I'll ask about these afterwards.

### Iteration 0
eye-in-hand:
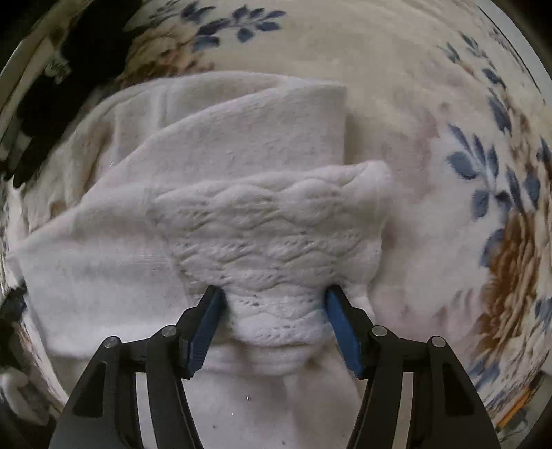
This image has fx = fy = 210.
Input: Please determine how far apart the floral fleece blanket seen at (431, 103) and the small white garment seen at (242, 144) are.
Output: 13.9 centimeters
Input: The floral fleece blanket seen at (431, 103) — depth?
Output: 9.6 centimeters
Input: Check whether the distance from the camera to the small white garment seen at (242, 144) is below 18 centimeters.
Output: Yep
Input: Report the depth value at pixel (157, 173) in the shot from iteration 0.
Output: 10.6 centimeters
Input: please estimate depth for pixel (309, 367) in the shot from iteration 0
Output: 11.4 centimeters

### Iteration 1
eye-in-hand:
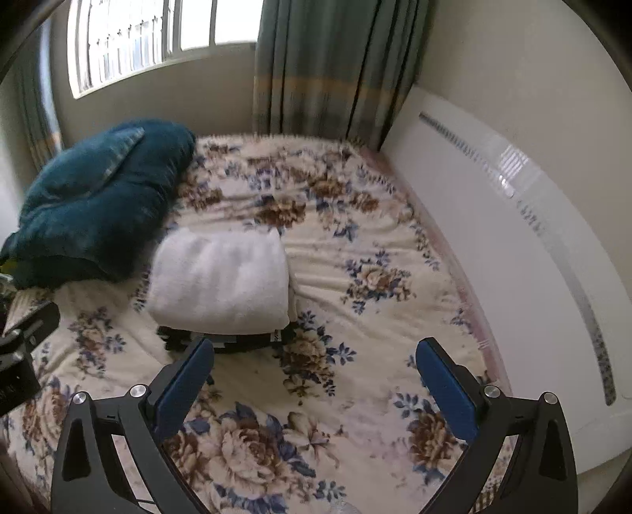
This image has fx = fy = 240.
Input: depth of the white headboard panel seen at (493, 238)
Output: 59.4 centimeters
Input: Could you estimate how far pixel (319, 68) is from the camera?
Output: 91.0 centimeters
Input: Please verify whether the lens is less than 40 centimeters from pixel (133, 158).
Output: Nope
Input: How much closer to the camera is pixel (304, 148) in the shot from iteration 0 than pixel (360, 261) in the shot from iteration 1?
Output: 53.4 centimeters
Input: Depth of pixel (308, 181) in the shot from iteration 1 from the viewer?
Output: 82.2 centimeters
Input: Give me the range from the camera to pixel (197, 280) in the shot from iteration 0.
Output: 10.6 centimeters
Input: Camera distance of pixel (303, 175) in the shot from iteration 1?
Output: 84.6 centimeters
